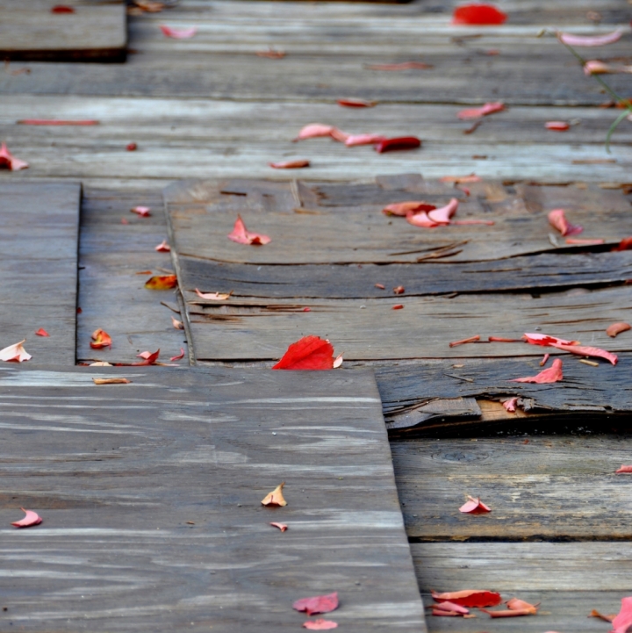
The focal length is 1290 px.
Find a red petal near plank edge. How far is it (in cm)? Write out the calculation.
Position in the image: (470, 598)
Opposite edges: (432, 596), (501, 599)
Span in pixels = sqrt((501 - 432)^2 + (599 - 596)^2) = 69 px
Actual span: about 5.0 cm
Depth = focal length * actual span / span in pixels = 1290 * 5.0 / 69 = 93.5 cm
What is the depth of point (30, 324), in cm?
113.5
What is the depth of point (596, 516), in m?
1.012
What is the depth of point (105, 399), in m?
1.038
